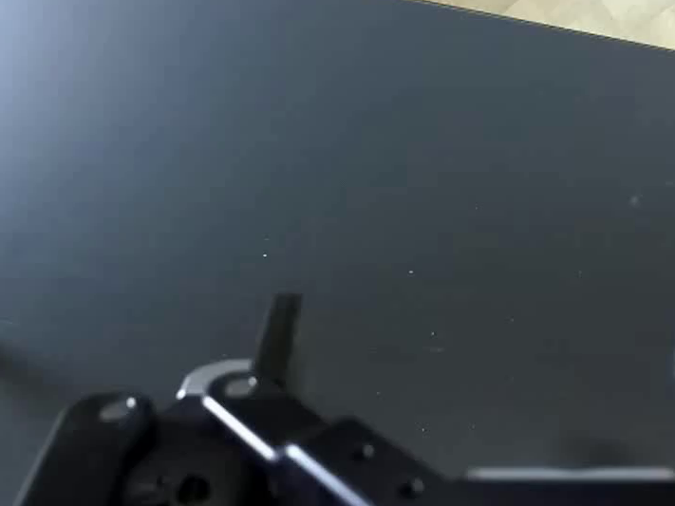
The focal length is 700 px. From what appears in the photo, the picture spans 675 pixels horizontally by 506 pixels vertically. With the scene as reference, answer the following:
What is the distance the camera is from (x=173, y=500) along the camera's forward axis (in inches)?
4.50

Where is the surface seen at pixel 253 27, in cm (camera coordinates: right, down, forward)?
(-6.2, -16.7, 51.4)

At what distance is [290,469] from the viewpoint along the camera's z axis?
94mm

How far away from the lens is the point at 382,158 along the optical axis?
1.799 feet

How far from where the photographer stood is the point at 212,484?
0.382 ft

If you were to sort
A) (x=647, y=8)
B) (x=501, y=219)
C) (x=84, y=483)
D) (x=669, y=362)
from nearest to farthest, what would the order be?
(x=84, y=483) → (x=501, y=219) → (x=669, y=362) → (x=647, y=8)

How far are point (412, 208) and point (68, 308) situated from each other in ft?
0.953

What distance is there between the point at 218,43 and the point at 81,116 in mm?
117

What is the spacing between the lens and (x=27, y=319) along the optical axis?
0.577 m

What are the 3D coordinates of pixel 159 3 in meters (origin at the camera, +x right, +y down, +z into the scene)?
(-0.128, -0.181, 0.506)

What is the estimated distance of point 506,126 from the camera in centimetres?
54.5

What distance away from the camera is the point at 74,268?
56.5 cm

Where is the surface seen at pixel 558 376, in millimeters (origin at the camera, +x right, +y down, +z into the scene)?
(198, 111, 619)

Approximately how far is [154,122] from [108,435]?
0.460 meters

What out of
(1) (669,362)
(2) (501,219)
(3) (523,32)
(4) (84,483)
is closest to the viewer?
(4) (84,483)

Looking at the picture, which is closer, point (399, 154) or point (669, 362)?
point (399, 154)

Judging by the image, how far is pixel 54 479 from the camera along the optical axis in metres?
0.094

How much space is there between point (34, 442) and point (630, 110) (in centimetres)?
57.1

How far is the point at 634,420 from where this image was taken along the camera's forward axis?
638 millimetres

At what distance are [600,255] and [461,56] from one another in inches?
8.14

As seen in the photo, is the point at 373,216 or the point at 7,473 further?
the point at 7,473

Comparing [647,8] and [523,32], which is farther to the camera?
[647,8]

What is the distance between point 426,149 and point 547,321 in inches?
7.39
